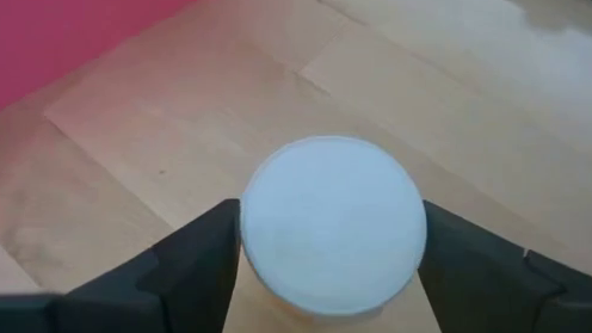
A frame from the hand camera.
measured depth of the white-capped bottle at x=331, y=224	90 mm
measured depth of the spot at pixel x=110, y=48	190 mm
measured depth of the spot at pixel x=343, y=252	88 mm
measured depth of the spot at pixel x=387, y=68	190 mm
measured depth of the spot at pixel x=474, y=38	200 mm
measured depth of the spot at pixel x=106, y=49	188 mm
